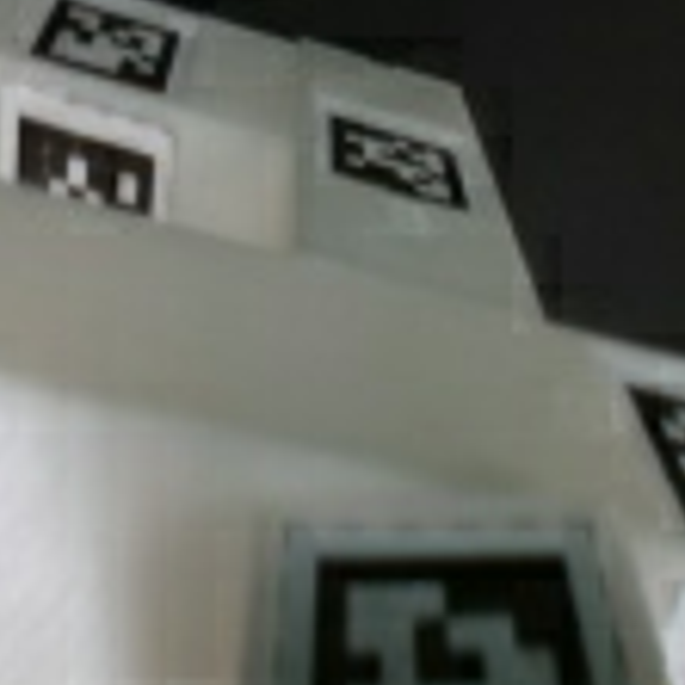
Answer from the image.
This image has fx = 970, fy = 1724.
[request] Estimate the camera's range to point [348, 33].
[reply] roughly 17.0 cm
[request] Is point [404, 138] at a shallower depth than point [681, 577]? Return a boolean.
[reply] false
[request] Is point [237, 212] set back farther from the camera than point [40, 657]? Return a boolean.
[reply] true
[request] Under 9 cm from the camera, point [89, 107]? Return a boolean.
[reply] false
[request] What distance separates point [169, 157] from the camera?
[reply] roughly 12.8 cm
